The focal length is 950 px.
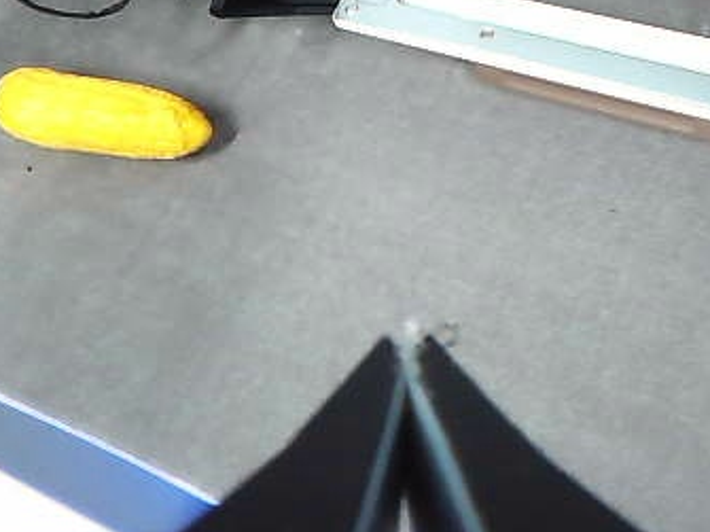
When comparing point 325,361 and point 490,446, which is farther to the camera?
point 325,361

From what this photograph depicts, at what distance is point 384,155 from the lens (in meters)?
0.506

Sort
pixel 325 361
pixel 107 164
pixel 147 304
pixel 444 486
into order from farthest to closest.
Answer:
pixel 107 164
pixel 147 304
pixel 325 361
pixel 444 486

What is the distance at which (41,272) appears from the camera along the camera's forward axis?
1.776 ft

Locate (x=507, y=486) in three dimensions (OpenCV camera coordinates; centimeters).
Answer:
(1.4, 2.1, 9.1)

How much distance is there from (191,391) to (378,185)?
0.140 metres

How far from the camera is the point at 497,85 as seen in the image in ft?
1.651

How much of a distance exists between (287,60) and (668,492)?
308 mm

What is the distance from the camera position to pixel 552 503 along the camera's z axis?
8.8 cm

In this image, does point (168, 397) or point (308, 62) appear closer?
point (168, 397)

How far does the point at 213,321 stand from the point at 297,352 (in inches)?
2.01

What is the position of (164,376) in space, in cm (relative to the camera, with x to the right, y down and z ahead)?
(-9.6, 5.5, 49.7)

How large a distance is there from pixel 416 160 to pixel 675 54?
14.2 centimetres

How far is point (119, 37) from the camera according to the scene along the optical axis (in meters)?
0.589

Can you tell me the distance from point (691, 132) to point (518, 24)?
10.2cm

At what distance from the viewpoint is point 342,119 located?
522 millimetres

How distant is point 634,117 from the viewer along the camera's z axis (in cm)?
47.3

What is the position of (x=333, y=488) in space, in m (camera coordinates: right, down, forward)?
(-0.002, 0.020, 0.091)

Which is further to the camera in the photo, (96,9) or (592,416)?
(96,9)

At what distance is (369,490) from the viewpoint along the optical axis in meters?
0.092

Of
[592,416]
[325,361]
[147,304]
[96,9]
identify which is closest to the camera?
[592,416]

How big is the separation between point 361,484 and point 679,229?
1.272 feet

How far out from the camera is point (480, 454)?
9.7cm
